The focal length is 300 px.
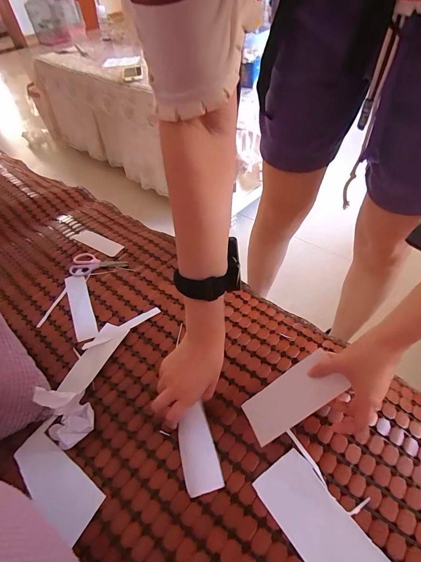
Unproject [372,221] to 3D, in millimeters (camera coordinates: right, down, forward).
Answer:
(278, -99, 522)

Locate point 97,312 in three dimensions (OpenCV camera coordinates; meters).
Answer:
(-0.202, 0.059, 0.525)

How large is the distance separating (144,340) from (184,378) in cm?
15.1

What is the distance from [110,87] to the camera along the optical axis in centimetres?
129.6

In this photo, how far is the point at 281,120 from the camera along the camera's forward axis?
486 millimetres

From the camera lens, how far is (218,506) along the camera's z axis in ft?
1.054

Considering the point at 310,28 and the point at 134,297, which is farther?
the point at 134,297

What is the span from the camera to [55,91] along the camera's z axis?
1.574 m

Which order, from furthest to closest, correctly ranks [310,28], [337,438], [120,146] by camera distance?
[120,146], [310,28], [337,438]

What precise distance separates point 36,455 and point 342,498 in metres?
0.382

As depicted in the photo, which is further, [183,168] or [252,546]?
[252,546]

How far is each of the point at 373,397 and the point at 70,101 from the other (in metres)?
1.792

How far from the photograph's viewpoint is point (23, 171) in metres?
0.958

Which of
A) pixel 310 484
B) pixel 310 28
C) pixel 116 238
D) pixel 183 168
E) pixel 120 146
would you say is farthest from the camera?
pixel 120 146

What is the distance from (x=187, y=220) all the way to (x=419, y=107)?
1.116 ft

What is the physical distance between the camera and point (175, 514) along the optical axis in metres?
0.317

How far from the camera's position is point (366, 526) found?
0.306m

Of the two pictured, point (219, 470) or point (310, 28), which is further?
point (310, 28)

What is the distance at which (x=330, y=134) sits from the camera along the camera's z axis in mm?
480

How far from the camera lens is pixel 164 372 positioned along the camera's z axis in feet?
1.209

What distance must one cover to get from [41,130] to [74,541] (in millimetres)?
2332

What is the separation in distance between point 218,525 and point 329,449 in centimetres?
16.0

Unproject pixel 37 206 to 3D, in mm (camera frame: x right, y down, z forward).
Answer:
(-453, -190, 784)
